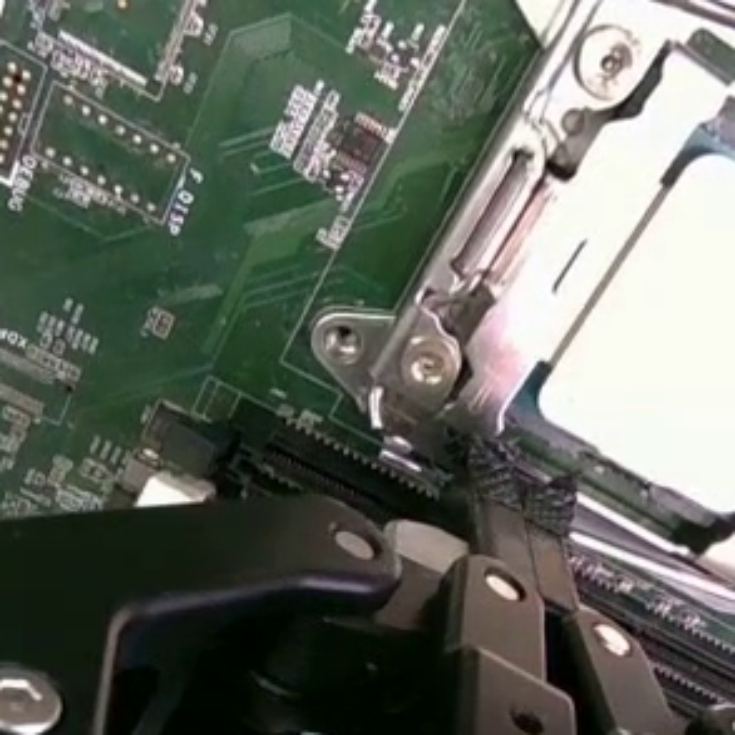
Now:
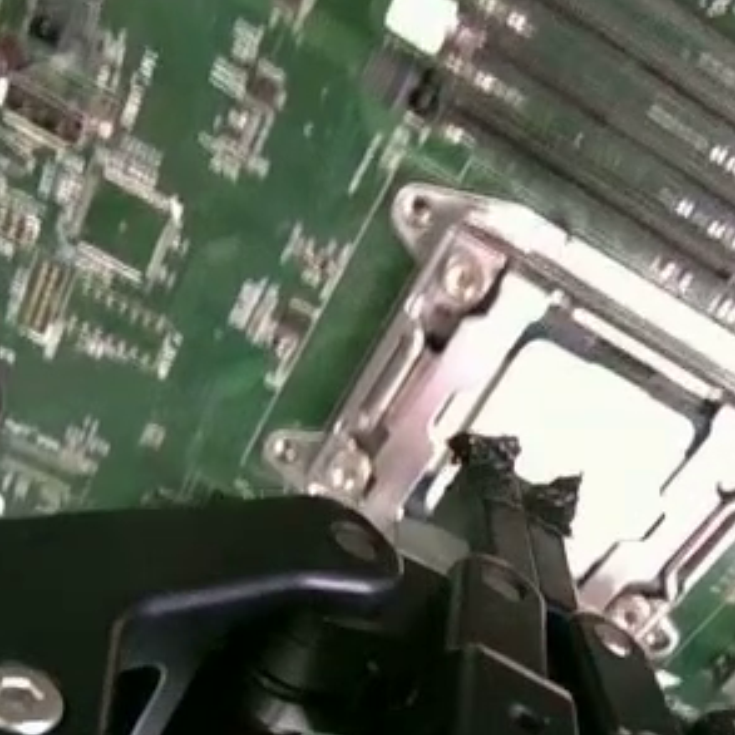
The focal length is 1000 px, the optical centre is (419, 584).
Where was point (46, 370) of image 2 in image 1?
[11, 227]
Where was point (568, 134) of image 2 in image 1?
out of view
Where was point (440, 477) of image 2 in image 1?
[557, 371]
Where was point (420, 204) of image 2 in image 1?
out of view
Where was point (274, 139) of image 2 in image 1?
out of view
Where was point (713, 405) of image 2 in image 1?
out of view
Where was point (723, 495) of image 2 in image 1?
out of view
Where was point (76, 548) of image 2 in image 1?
on the gripper
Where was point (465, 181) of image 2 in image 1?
out of view
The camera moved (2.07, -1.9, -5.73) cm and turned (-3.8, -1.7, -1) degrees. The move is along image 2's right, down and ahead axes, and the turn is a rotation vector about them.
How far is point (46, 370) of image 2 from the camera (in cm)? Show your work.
In image 1: (11, 227)
Lens distortion: small
Corrected for the turn = (11, 227) rotated by (3.8, 1.7, 1) degrees = (42, 148)
Shift in y = 148 - 370 = -222 px
Pixels from centre = 148 - 584 = -436 px
Depth = (focal length · move down - pixels from centre · move ahead) / shift = (1000 · (-1.9) - (-436) · (-5.73)) / (-222) = (-1900 - 2498.28) / (-222) = -4398.28 / (-222) = 19.8 cm
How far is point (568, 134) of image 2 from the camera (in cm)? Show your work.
In image 1: out of view, so can't triangulate
Estimated depth ≈ 16.5 cm
